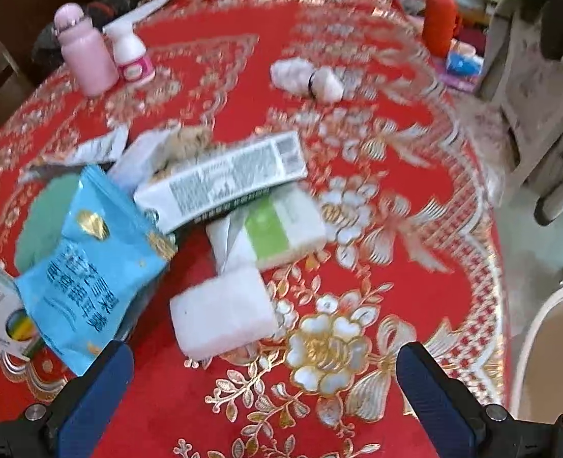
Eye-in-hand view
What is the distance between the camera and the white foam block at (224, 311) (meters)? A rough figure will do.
about 0.17 meters
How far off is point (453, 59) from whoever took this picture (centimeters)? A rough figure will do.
about 92 centimeters
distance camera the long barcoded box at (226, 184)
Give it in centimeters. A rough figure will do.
about 20 centimeters
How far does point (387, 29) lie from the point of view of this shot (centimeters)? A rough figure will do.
about 46 centimeters
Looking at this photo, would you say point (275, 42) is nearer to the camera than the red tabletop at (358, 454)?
no
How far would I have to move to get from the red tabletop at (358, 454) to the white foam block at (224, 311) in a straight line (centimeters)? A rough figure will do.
about 11 centimeters
